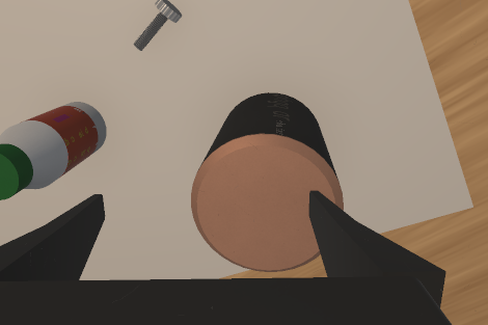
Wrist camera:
**Please estimate how far the bolt lies ahead of the gripper tips along its pointing axis. I need it in millimetres.**
about 125 mm

**Give the lateral move that would center the gripper on the can. I need it in millimetres.**
right 26 mm

**Is the robot's tool lined up with the bottle, allowing 50 mm of error?**
no

**How far should you strafe to line up with the bolt, in millimetres?**
left 38 mm

**How far must I push the gripper forward so the fingertips line up with the bottle, in millimetres?**
about 70 mm

